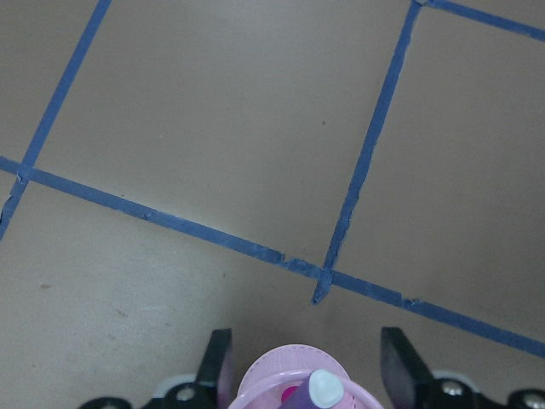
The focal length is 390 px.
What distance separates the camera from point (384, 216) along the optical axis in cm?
29.3

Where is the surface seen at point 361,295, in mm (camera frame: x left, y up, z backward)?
(-62, -64, -283)

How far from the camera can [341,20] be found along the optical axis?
12.71 inches

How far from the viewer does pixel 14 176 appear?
304 millimetres

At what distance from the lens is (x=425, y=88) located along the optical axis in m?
0.311

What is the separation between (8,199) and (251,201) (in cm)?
18.6

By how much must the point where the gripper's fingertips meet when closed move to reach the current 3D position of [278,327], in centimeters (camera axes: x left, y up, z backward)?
(1.0, -2.8, -11.9)

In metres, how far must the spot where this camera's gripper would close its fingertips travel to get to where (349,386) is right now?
0.039

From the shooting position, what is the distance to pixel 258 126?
1.008ft

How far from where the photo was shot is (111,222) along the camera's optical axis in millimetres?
296

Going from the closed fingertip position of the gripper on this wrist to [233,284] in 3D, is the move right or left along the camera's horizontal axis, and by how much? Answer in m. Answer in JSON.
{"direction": "left", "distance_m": 0.042}

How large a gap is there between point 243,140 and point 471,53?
0.639 ft

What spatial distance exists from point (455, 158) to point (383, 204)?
0.066m

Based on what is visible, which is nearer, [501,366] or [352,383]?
[352,383]

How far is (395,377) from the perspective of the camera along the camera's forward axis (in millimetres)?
135

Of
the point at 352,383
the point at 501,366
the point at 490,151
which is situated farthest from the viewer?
the point at 490,151

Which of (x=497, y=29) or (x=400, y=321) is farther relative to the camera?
(x=497, y=29)

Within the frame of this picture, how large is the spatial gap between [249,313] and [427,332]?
126 millimetres

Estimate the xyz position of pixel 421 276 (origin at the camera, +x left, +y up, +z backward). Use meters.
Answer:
(-0.106, -0.051, -0.284)

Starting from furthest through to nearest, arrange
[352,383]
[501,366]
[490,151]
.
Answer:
[490,151] → [501,366] → [352,383]

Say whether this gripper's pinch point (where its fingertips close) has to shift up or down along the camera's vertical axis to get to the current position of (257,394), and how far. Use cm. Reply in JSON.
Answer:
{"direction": "down", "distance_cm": 2.8}

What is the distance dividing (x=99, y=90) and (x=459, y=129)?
0.934 feet

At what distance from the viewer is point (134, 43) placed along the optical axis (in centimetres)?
32.3

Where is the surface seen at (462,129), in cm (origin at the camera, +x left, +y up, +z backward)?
(-14.5, 5.9, -30.4)

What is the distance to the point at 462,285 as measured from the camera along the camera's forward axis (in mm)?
282

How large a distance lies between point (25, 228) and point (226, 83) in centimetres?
18.9

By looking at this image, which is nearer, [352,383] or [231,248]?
[352,383]
